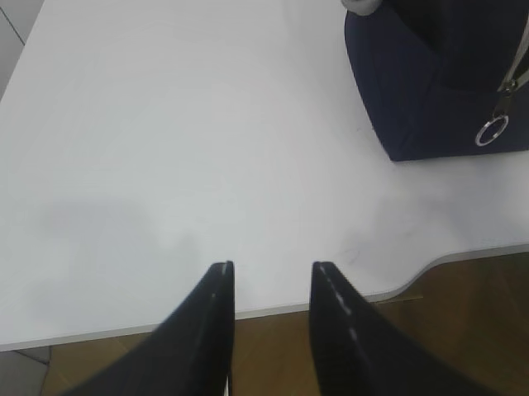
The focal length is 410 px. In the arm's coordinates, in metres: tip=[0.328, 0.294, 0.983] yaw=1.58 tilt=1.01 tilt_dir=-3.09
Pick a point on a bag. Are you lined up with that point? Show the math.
Bag: at (440, 65)
Spot straight below the gripper: below the image
Error right in the image ~ 0.117 m
Error up in the image ~ 0.195 m
Image right, in the arm's axes = (cos(yaw), sin(yaw)) = (cos(1.58), sin(1.58)) = (-0.009, 1.000)
Image up, in the arm's axes = (-sin(yaw), cos(yaw)) = (-1.000, -0.009)
Move = error right * image right + error up * image up = 0.117 * (-0.009, 1.000) + 0.195 * (-1.000, -0.009) = (-0.196, 0.115) m
New position = tip + move = (0.328, 0.294) + (-0.196, 0.115) = (0.132, 0.409) m
Distance to move = sqrt((-0.196)**2 + 0.115**2) = 0.227 m
Lined up (within 0.02 m)? 0.227 >= 0.02, so no
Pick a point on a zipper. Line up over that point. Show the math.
Zipper: at (511, 84)
Spot straight below the gripper: below the image
Error right in the image ~ 0.167 m
Error up in the image ~ 0.184 m
Image right, in the arm's axes = (cos(yaw), sin(yaw)) = (cos(1.58), sin(1.58)) = (-0.009, 1.000)
Image up, in the arm's axes = (-sin(yaw), cos(yaw)) = (-1.000, -0.009)
Move = error right * image right + error up * image up = 0.167 * (-0.009, 1.000) + 0.184 * (-1.000, -0.009) = (-0.186, 0.165) m
New position = tip + move = (0.328, 0.294) + (-0.186, 0.165) = (0.142, 0.459) m
Distance to move = sqrt((-0.186)**2 + 0.165**2) = 0.249 m
Lined up already (within 0.02 m)? 0.249 >= 0.02, so no
